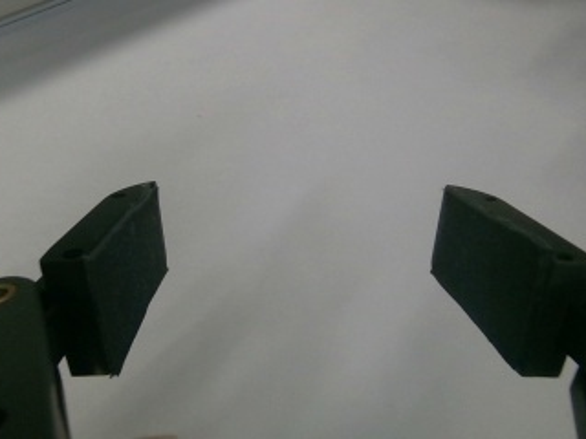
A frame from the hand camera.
Tell me the distance from the camera to the spot at (374, 112). (Unit: centimeters)
21.0 cm.
Which one's nearer, the spot at (282, 97) or the spot at (462, 66)?
The spot at (282, 97).
At what distance from the camera does the spot at (359, 277) appear? (Unit: centimeters)
16.6 cm.
Depth ordering question: the spot at (420, 119) in front of the spot at (112, 379) relative to the camera? Reply YES or NO.
NO.
Any idea how far the spot at (374, 112) is from the spot at (564, 231)? (Unit: centimeters)
10.8 cm.
